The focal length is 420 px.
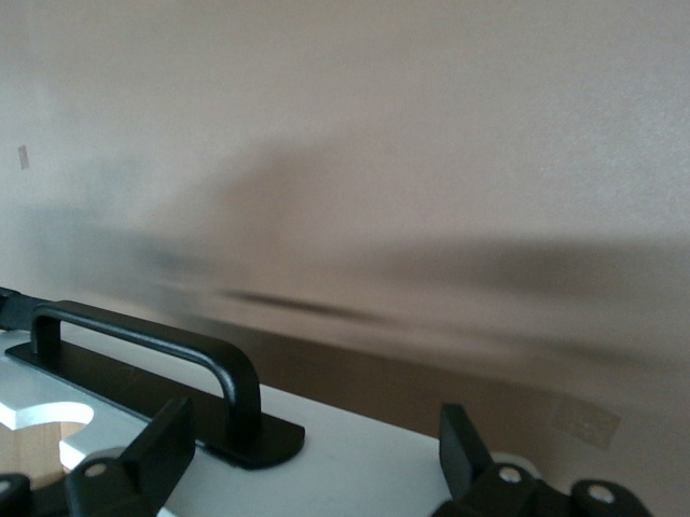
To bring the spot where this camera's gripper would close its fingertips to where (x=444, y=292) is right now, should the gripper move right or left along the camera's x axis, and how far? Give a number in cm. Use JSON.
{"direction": "right", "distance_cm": 7.3}

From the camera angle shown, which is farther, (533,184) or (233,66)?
(233,66)

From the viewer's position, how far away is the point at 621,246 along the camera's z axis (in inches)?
8.37

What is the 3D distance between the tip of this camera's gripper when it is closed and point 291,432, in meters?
0.013

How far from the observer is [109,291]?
0.477 m

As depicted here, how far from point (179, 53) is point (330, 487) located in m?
0.378

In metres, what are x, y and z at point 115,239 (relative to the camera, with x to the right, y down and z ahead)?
(-0.256, -0.023, 0.458)

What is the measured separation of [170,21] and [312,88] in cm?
17.6

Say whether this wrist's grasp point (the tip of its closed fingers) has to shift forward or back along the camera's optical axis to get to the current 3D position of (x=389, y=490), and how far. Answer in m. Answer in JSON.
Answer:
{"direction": "back", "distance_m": 0.026}

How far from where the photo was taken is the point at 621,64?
20.4 cm

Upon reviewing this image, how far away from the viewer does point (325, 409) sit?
7.18 inches

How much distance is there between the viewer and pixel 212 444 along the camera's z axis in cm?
15.2

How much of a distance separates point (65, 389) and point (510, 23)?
29.8 cm

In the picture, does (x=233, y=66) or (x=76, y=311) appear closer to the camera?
(x=76, y=311)

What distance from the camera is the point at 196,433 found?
0.518 ft

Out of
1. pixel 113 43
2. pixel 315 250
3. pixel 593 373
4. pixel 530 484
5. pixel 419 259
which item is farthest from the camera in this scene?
pixel 113 43

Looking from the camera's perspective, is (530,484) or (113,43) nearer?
(530,484)

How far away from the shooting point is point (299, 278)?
0.327m

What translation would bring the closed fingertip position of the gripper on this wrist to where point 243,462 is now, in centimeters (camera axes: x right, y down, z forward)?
(-2.6, 1.1, -1.8)

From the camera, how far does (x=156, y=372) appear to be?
8.31 inches

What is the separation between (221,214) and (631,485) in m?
0.340

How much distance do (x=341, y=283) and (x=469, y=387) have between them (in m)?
0.112

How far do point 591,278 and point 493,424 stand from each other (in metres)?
0.108

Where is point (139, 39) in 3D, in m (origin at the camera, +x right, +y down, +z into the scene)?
(-0.200, -0.212, 0.396)

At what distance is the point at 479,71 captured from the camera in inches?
9.44

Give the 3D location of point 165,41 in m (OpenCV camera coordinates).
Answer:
(-0.166, -0.200, 0.377)

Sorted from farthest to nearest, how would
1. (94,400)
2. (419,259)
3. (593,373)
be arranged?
(419,259)
(593,373)
(94,400)
